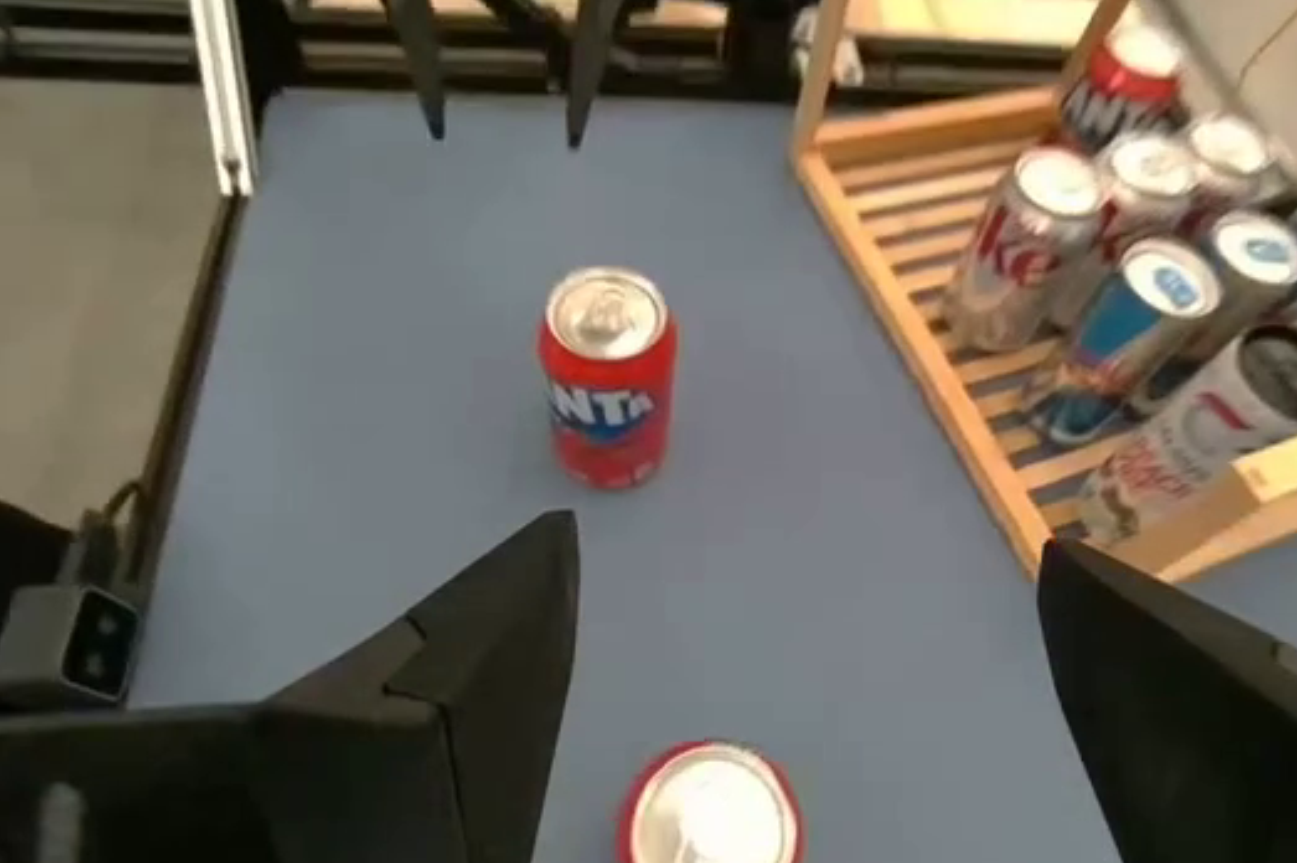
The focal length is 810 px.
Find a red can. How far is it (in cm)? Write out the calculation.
Position in the image: (1122, 97)
Edges: (1087, 70), (1164, 116)
Span in pixels = sqrt((1164 - 1087)^2 + (116 - 70)^2) = 90 px
Physical span: about 6.0 cm
Depth = focal length * physical span / span in pixels = 810 * 6.0 / 90 = 54.0 cm
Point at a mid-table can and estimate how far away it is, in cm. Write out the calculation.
Position in the image: (708, 829)
Edges: (623, 810), (797, 810)
Span in pixels = 797 - 623 = 174 px
Physical span: about 5.8 cm
Depth = focal length * physical span / span in pixels = 810 * 5.8 / 174 = 27.0 cm
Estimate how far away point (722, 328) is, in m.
0.527
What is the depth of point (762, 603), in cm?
43.5
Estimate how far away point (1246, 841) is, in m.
0.076
